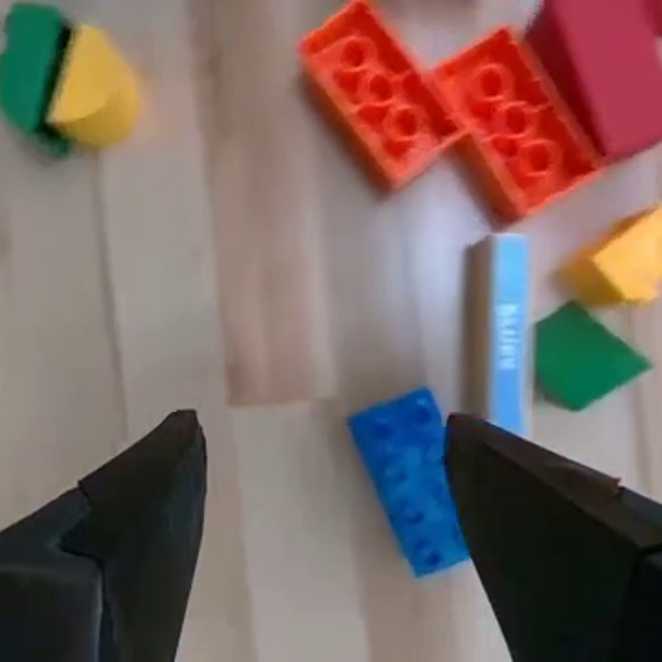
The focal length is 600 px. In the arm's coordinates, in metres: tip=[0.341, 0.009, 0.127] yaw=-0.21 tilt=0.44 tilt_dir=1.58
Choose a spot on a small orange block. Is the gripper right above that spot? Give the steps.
Small orange block: pixel (381, 100)
Spot straight below the gripper: (335, 405)
Error right in the image ≈ 0.017 m
Error up in the image ≈ 0.115 m
Image right, in the arm's axes = (cos(yaw), sin(yaw)) = (cos(-0.21), sin(-0.21)) = (0.978, -0.208)
Image up, in the arm's axes = (-sin(yaw), cos(yaw)) = (0.208, 0.978)
Move = error right × image right + error up × image up = 0.017 × (0.978, -0.208) + 0.115 × (0.208, 0.978) = (0.041, 0.109) m
Goal = tip + move = (0.341, 0.009) + (0.041, 0.109) = (0.382, 0.118) m
Length of the move = √(0.041² + 0.109²) = 0.116 m
Lined up (within 0.02 m)? 0.116 ≥ 0.02, so no
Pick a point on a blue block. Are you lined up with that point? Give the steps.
Blue block: pixel (398, 431)
Spot straight below the gripper: (335, 405)
Error right in the image ≈ 0.022 m
Error up in the image ≈ -0.009 m
Image right, in the arm's axes = (cos(yaw), sin(yaw)) = (cos(-0.21), sin(-0.21)) = (0.978, -0.208)
Image up, in the arm's axes = (-sin(yaw), cos(yaw)) = (0.208, 0.978)
Move = error right × image right + error up × image up = 0.022 × (0.978, -0.208) + (-0.009) × (0.208, 0.978) = (0.020, -0.013) m
Goal = tip + move = (0.341, 0.009) + (0.020, -0.013) = (0.361, -0.004) m
Length of the move = √(0.020² + (-0.013)²) = 0.024 m
Lined up (within 0.02 m)? 0.024 ≥ 0.02, so no
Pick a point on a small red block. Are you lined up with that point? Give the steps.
Small red block: pixel (589, 35)
Spot straight below the gripper: (335, 405)
Error right in the image ≈ 0.088 m
Error up in the image ≈ 0.130 m
Image right, in the arm's axes = (cos(yaw), sin(yaw)) = (cos(-0.21), sin(-0.21)) = (0.978, -0.208)
Image up, in the arm's axes = (-sin(yaw), cos(yaw)) = (0.208, 0.978)
Move = error right × image right + error up × image up = 0.088 × (0.978, -0.208) + 0.130 × (0.208, 0.978) = (0.113, 0.109) m
Goal = tip + move = (0.341, 0.009) + (0.113, 0.109) = (0.454, 0.118) m
Length of the move = √(0.113² + 0.109²) = 0.157 m
Lined up (within 0.02 m)? 0.157 ≥ 0.02, so no
